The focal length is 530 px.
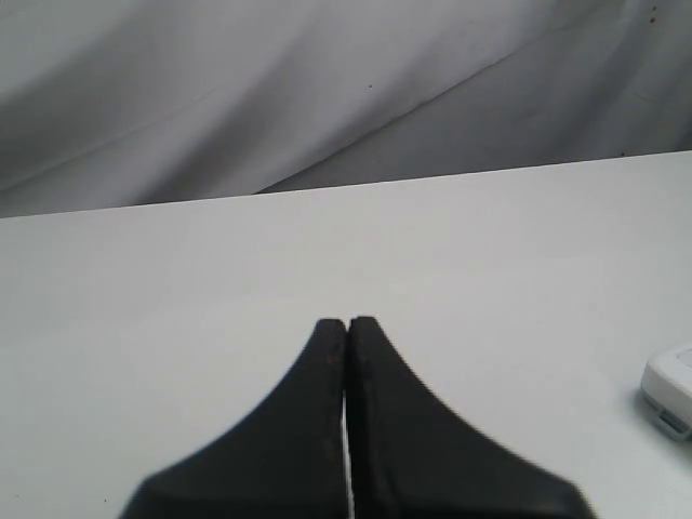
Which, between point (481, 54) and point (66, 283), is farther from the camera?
point (481, 54)

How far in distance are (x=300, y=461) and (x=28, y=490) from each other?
1.141ft

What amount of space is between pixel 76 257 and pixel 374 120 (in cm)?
57.3

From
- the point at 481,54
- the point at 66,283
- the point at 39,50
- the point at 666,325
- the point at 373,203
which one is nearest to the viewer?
the point at 666,325

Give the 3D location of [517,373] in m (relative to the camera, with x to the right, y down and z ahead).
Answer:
(0.124, 0.099, 0.382)

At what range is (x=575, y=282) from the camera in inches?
18.51

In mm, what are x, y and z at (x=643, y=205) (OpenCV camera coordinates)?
(326, -32, 584)

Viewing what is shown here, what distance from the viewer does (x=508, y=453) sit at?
66 millimetres

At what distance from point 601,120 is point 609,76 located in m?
0.090

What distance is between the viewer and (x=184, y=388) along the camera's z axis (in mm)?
393

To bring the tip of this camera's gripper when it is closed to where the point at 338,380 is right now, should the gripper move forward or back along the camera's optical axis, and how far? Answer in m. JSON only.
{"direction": "back", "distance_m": 0.031}

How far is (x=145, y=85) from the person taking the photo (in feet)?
2.758

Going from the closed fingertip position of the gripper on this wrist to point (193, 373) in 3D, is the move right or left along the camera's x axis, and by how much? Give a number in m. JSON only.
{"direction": "left", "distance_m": 0.117}

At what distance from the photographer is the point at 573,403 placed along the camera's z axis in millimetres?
355

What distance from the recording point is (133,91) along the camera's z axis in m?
0.839

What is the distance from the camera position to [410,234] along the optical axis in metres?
0.573

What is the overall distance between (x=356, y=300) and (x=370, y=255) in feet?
0.251

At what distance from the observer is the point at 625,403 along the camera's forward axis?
1.148 ft

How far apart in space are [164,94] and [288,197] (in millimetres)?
325

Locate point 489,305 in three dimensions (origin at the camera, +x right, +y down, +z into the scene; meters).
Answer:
(0.123, 0.059, 0.453)

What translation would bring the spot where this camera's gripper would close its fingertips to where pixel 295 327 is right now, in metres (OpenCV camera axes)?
(-0.042, 0.045, 0.328)

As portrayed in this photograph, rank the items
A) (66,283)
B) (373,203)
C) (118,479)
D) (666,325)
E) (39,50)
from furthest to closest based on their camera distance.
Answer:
(39,50) → (373,203) → (66,283) → (666,325) → (118,479)

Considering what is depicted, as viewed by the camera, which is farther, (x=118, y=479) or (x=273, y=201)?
(x=273, y=201)

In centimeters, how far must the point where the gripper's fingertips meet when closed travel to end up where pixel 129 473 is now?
27.7

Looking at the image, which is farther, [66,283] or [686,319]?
[66,283]

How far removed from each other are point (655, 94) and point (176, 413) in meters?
1.071

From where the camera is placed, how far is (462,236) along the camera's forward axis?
0.559m
